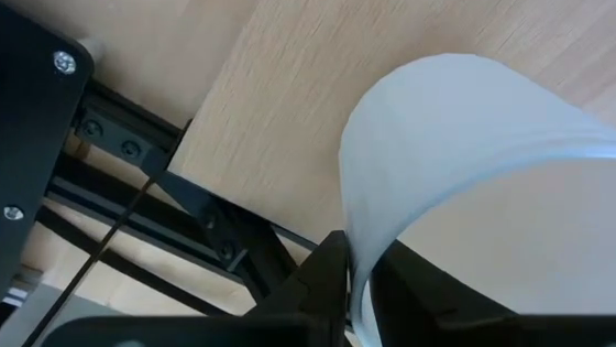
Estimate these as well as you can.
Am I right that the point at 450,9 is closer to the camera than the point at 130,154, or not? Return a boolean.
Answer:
true
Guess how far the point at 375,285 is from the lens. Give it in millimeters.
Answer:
90 mm
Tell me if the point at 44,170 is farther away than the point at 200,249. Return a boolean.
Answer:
false
